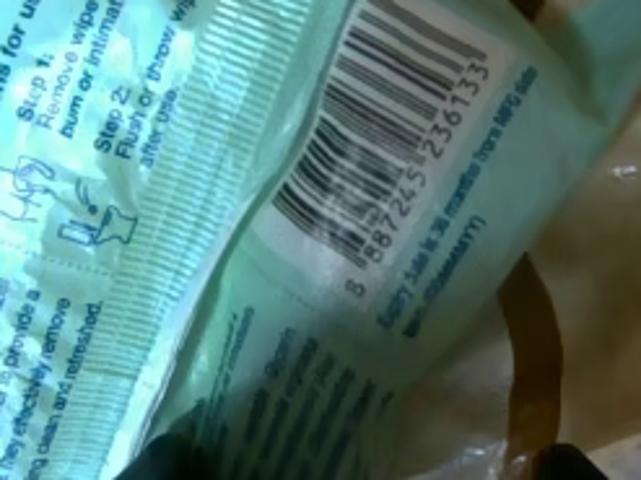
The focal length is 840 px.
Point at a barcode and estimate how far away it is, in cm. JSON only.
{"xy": [408, 84], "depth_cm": 7.5}
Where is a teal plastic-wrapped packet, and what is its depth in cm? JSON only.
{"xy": [229, 136], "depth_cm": 7.6}
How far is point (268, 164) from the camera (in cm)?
7.6
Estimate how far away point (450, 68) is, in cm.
7.5
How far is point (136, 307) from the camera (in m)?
0.079
